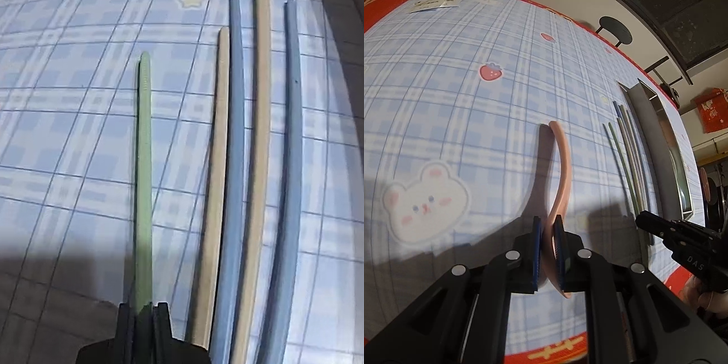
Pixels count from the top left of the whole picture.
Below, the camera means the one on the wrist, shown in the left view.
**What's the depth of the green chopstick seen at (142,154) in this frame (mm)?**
about 158 millimeters

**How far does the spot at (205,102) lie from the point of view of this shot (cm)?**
about 16.9 centimeters

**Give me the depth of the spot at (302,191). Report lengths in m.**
about 0.144 meters

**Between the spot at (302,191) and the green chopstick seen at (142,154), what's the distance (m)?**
about 0.068 meters

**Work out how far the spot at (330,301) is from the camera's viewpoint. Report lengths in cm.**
about 12.4 centimeters

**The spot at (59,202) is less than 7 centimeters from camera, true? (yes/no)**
no

